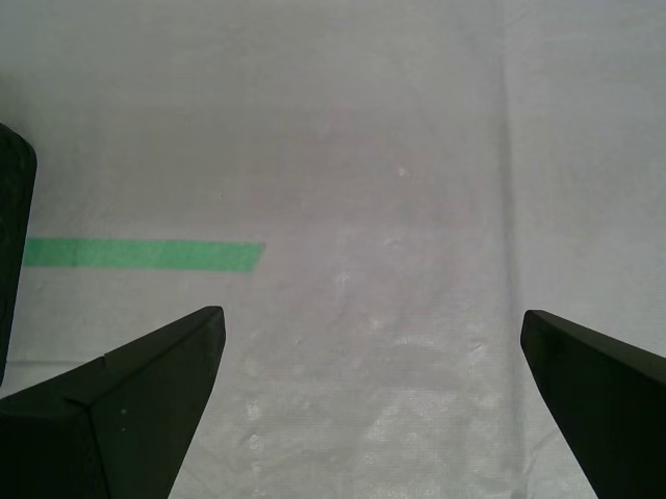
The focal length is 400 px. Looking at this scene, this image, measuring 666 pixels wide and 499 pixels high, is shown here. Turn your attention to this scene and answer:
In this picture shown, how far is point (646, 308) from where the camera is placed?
0.891 ft

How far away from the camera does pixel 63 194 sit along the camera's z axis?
261mm

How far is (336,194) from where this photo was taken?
0.878 feet

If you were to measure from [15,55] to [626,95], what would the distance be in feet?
1.430

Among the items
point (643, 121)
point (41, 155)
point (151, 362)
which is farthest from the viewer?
point (643, 121)

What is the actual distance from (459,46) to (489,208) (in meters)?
0.122

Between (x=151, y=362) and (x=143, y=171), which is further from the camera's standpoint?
(x=143, y=171)

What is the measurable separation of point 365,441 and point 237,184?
182mm

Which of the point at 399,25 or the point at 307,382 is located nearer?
the point at 307,382

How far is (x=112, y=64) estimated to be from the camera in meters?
0.277

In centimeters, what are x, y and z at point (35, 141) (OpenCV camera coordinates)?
(-20.4, -7.4, 26.6)

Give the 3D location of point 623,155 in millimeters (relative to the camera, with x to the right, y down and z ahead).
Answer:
(203, -69, 285)

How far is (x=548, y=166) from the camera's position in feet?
0.918

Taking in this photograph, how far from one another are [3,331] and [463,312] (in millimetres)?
285

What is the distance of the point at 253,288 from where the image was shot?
255mm

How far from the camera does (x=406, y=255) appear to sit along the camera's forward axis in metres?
0.265

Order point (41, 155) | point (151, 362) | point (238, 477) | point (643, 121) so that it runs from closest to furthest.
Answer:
1. point (151, 362)
2. point (238, 477)
3. point (41, 155)
4. point (643, 121)

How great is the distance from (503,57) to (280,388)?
277mm

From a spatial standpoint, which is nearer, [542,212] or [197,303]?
[197,303]

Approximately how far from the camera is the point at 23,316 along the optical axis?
24.7 cm

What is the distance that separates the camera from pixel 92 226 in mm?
258

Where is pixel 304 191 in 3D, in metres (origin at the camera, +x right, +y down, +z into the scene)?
(-0.024, -0.040, 0.267)

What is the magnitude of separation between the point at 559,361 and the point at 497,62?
0.865 feet
